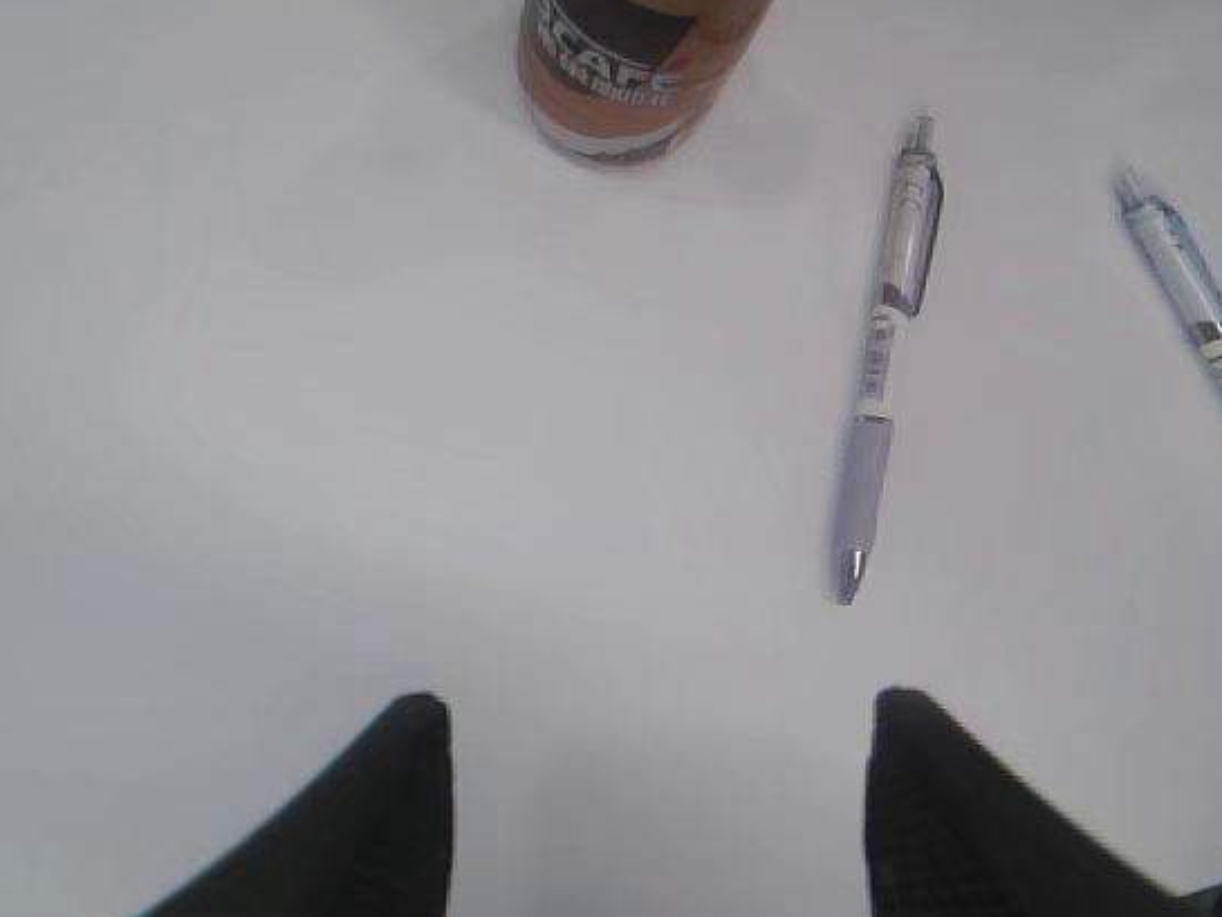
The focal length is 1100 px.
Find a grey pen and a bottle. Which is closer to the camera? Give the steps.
Grey pen: at (918, 191), depth ≈ 31.8 cm
Bottle: at (624, 59), depth ≈ 24.0 cm
Compare the depths: 24.0 < 31.8
Closer to the camera: bottle
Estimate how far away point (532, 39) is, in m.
0.261
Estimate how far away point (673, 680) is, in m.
0.297
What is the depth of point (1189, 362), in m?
0.336
